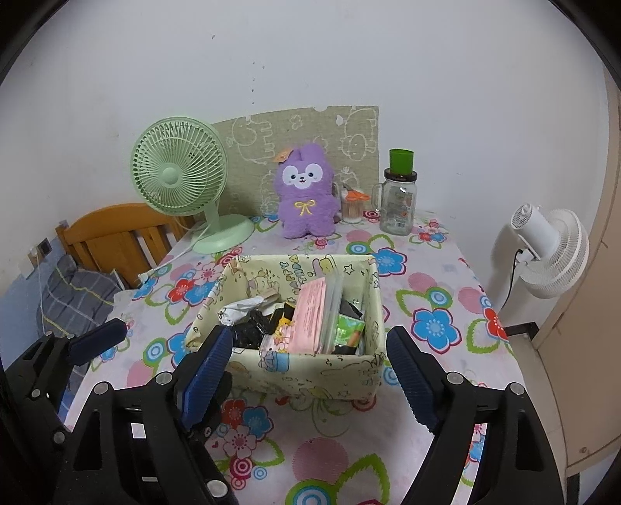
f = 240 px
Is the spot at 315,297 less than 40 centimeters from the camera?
yes

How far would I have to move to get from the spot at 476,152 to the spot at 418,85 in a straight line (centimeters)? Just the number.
23.9

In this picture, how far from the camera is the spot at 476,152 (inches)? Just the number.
18.8

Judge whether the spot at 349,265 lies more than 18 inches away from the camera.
no

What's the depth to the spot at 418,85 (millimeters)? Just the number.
406

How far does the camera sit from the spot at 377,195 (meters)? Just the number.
0.582

